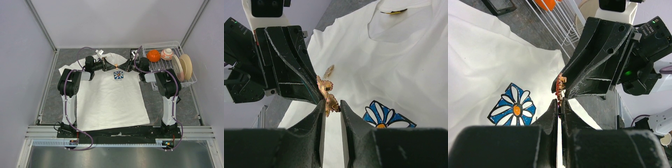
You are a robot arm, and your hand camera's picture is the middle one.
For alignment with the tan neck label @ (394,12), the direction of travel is right.
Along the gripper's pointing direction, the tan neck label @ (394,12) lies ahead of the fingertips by 7.8 inches.
